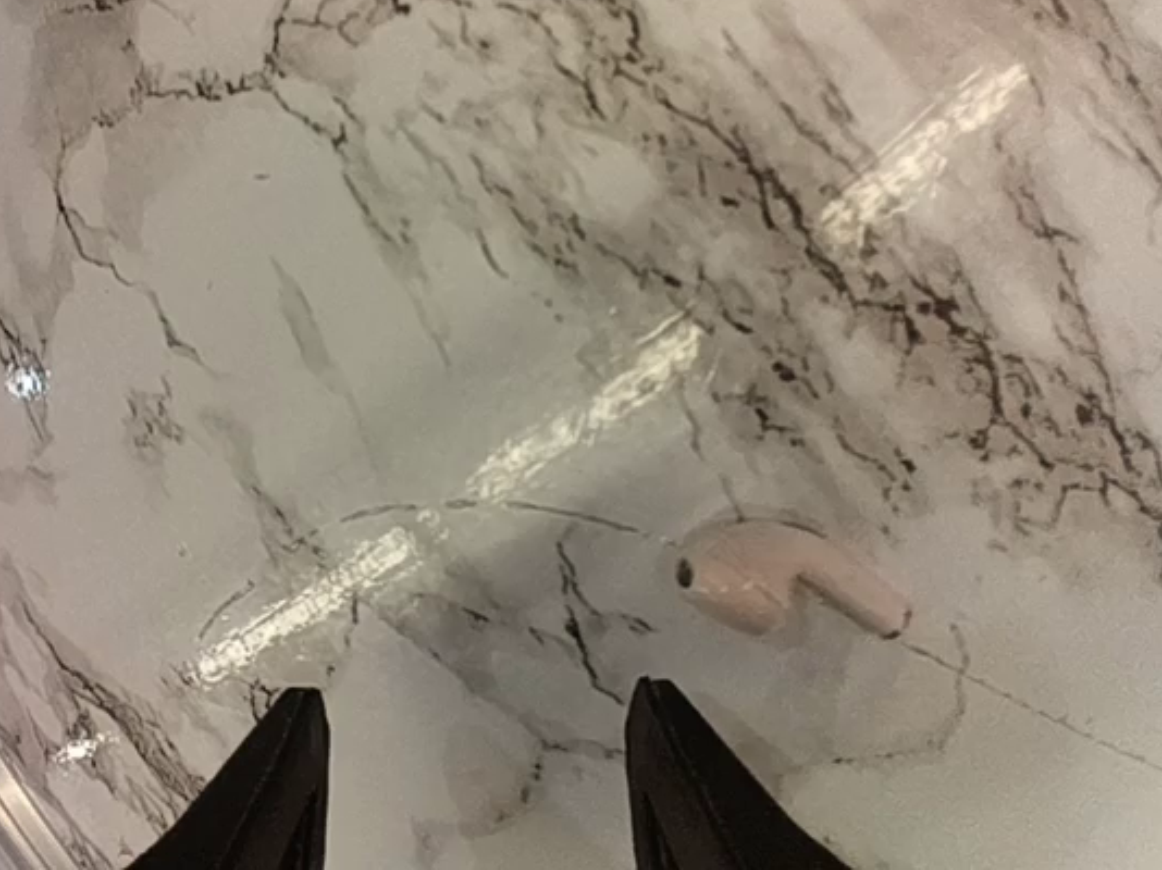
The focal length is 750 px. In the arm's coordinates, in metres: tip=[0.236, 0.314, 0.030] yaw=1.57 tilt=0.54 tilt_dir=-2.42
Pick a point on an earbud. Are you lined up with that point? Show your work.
Earbud: pixel (740, 570)
Where the gripper would land: (525, 663)
Offset right in the image ≈ 0.032 m
Offset up in the image ≈ 0.019 m
Image right, in the arm's axes = (cos(yaw), sin(yaw)) = (cos(1.57), sin(1.57)) = (0.001, 1.000)
Image up, in the arm's axes = (-sin(yaw), cos(yaw)) = (-1.000, 0.001)
Move = offset right × image right + offset up × image up = 0.032 × (0.001, 1.000) + 0.019 × (-1.000, 0.001) = (-0.019, 0.032) m
New position = tip + move = (0.236, 0.314) + (-0.019, 0.032) = (0.217, 0.346) m
Distance to move = √((-0.019)² + 0.032²) = 0.037 m
Lined up (within 0.02 m)? 0.037 ≥ 0.02, so no
